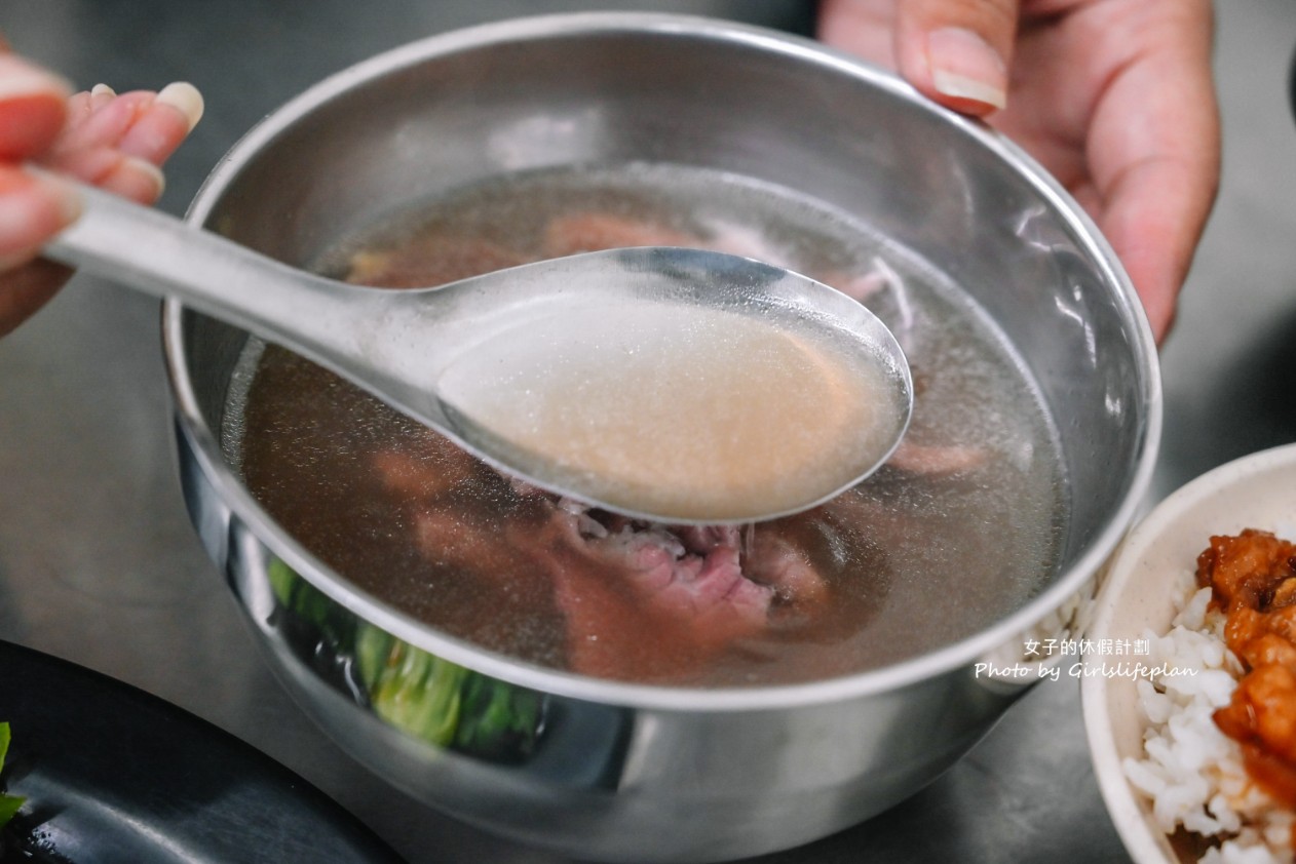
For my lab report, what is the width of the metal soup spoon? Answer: 3.6 cm.
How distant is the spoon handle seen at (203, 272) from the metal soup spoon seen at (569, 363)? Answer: 6.2 cm.
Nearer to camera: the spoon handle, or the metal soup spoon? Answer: The spoon handle.
